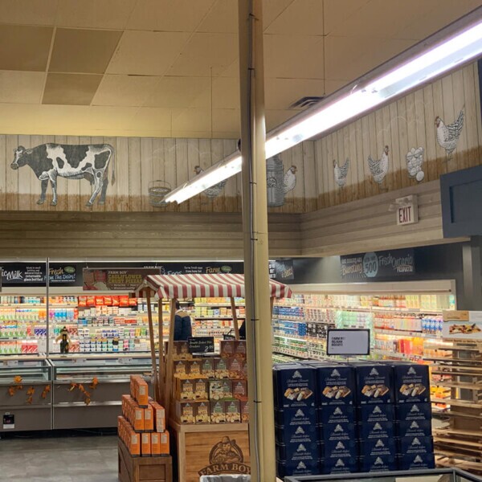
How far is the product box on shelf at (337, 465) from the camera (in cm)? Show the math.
Edge pixels: (321, 466), (357, 464)
Physical size ~ 19.7 cm
Apparent size = sqrt((357 - 321)**2 + (466 - 464)**2) = 36 px
Focal length ~ 730 px
Distance = focal length * physical size / apparent size = 730 * 19.7 / 36 = 399.5 cm
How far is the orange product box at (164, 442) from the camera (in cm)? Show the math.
Edge pixels: (165, 430), (166, 455)
Physical size ~ 23.5 cm
Apparent size = sqrt((166 - 165)**2 + (455 - 430)**2) = 25 px
Distance = focal length * physical size / apparent size = 730 * 23.5 / 25 = 686.2 cm
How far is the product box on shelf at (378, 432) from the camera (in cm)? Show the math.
Edge pixels: (358, 431), (394, 429)
Physical size ~ 20.0 cm
Apparent size = sqrt((394 - 358)**2 + (431 - 429)**2) = 36 px
Distance = focal length * physical size / apparent size = 730 * 20.0 / 36 = 405.6 cm
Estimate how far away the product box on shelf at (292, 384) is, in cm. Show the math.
Edge pixels: (293, 364), (293, 407)
Physical size ~ 23.9 cm
Apparent size = 407 - 364 = 43 px
Distance = focal length * physical size / apparent size = 730 * 23.9 / 43 = 405.7 cm
